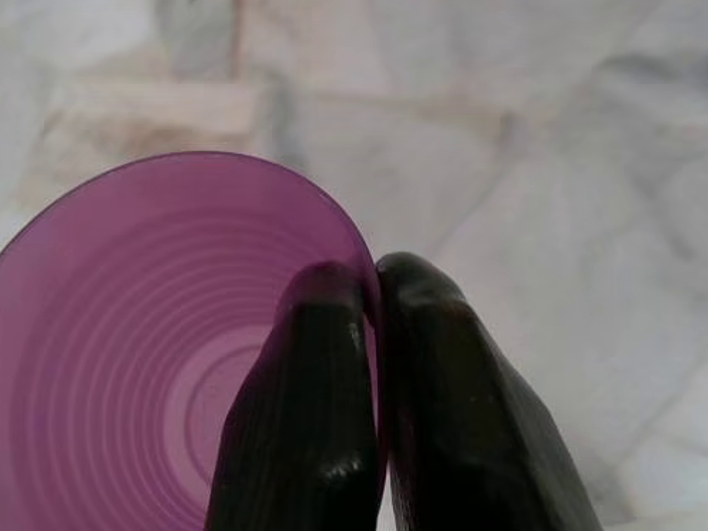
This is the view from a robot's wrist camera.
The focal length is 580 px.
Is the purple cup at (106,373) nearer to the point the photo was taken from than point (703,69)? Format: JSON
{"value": true}
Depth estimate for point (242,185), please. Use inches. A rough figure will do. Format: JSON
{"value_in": 5}
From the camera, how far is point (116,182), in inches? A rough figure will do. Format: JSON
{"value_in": 5}
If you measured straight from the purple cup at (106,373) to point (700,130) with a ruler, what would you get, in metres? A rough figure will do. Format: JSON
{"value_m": 0.88}
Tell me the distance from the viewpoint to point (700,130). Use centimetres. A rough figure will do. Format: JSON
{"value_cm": 81}
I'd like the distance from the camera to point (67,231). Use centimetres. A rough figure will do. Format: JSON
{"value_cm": 12}
